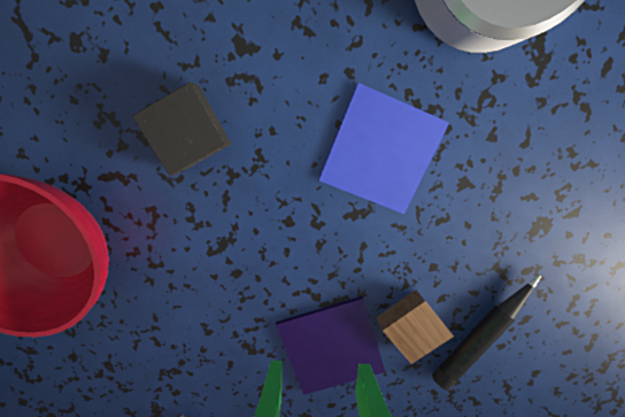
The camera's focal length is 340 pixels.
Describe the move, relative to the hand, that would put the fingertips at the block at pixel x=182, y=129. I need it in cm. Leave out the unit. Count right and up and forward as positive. (-7.4, 10.2, 7.2)
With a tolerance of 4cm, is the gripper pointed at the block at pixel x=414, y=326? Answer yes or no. no
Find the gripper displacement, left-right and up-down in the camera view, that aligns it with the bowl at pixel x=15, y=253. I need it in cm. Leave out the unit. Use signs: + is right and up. (-19.4, 2.6)
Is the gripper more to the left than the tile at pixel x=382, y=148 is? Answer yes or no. yes
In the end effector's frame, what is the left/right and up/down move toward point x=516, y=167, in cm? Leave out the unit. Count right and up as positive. (12.7, 8.0)
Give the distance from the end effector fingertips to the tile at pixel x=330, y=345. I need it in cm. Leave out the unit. 10.2
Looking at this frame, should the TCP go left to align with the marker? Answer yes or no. no
